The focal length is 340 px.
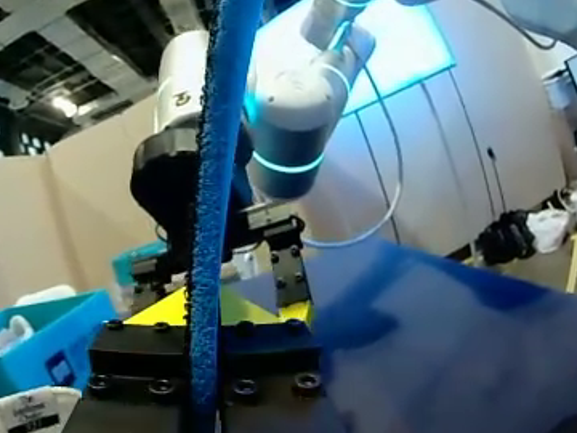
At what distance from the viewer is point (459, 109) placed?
210.3 cm

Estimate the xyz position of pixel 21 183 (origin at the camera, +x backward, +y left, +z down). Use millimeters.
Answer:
(-1973, 1986, -178)

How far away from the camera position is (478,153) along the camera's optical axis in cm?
212.5

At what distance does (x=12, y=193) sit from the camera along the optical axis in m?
1.880

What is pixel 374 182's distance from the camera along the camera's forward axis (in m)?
2.126

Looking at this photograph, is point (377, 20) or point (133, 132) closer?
point (377, 20)

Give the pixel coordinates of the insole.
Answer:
(233, 121)

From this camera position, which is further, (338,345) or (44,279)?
(44,279)

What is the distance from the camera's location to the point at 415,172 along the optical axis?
7.029 feet

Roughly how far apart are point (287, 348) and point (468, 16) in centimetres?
281.2

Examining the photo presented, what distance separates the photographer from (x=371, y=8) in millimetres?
1327

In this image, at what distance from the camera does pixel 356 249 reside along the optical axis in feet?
2.949

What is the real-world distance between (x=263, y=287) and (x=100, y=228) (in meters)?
1.916

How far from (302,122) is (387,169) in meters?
1.870

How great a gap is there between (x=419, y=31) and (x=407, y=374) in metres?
1.458

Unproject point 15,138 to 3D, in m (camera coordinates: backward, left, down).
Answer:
(-4.950, 5.315, -1.373)

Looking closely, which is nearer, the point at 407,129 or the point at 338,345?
the point at 338,345

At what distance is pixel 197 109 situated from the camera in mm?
272
